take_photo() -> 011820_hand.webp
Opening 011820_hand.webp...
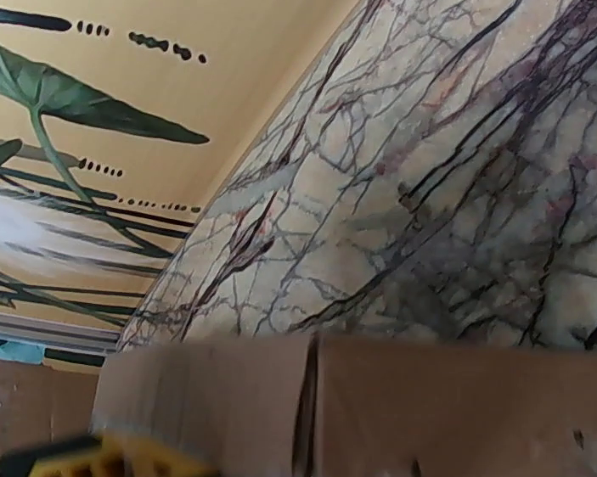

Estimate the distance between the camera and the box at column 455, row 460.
6.5 inches
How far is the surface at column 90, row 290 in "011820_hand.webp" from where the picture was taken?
33.7 inches
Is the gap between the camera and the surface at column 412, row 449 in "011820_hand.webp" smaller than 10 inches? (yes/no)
yes
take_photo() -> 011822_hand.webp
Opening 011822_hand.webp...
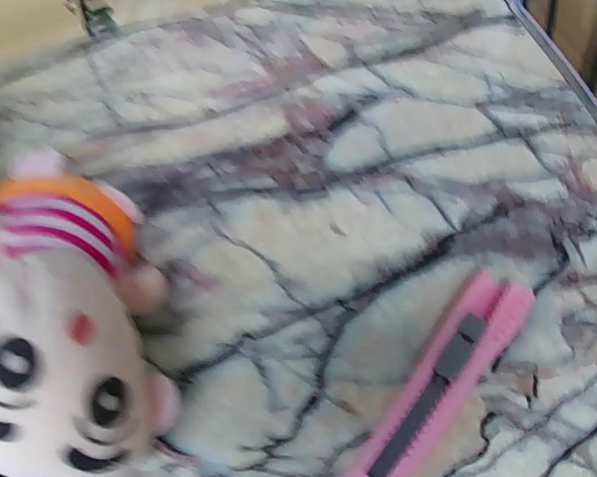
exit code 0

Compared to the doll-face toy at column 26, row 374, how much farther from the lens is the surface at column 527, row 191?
5.7 inches
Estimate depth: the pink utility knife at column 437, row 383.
10.4 inches
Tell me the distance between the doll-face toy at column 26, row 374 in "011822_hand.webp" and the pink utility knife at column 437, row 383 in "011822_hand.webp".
7.3 inches
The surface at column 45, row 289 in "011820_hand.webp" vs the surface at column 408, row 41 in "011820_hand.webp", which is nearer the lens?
the surface at column 408, row 41 in "011820_hand.webp"
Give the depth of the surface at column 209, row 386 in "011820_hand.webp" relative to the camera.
7.8 inches
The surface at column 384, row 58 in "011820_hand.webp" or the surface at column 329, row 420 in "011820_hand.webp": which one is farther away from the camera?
the surface at column 384, row 58 in "011820_hand.webp"
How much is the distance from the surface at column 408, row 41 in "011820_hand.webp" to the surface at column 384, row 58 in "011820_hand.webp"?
1.1 inches
